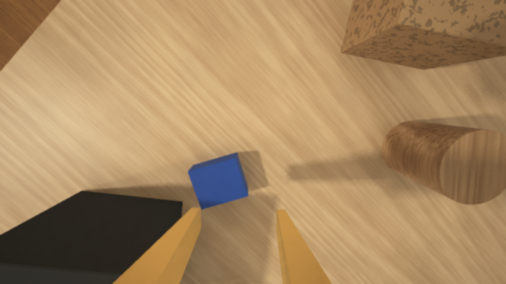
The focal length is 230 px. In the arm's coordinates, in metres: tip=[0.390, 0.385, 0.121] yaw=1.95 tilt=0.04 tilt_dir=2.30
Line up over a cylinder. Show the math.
Cylinder: at (449, 159)
Where the gripper would land: (240, 187)
Offset right in the picture ≈ 0.125 m
Offset up in the picture ≈ 0.033 m
Picture right, in the arm's axes = (cos(yaw), sin(yaw)) = (cos(1.95), sin(1.95)) = (-0.370, 0.929)
Picture up, in the arm's axes = (-sin(yaw), cos(yaw)) = (-0.929, -0.370)
Move = offset right × picture right + offset up × picture up = 0.125 × (-0.370, 0.929) + 0.033 × (-0.929, -0.370) = (-0.077, 0.104) m
Goal = tip + move = (0.390, 0.385) + (-0.077, 0.104) = (0.313, 0.489) m
Distance to move = √((-0.077)² + 0.104²) = 0.129 m
Lined up before moving (within 0.02 m)? 0.129 ≥ 0.02, so no
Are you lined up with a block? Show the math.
Block: at (218, 181)
Where the gripper would land: (240, 187)
Offset right in the picture ≈ -0.017 m
Offset up in the picture ≈ 0.005 m
Picture right, in the arm's axes = (cos(yaw), sin(yaw)) = (cos(1.95), sin(1.95)) = (-0.370, 0.929)
Picture up, in the arm's axes = (-sin(yaw), cos(yaw)) = (-0.929, -0.370)
Move = offset right × picture right + offset up × picture up = -0.017 × (-0.370, 0.929) + 0.005 × (-0.929, -0.370) = (0.002, -0.018) m
Goal = tip + move = (0.390, 0.385) + (0.002, -0.018) = (0.392, 0.367) m
Distance to move = √(0.002² + (-0.018)²) = 0.018 m
Lined up (within 0.02 m)? 0.018 < 0.02, so yes
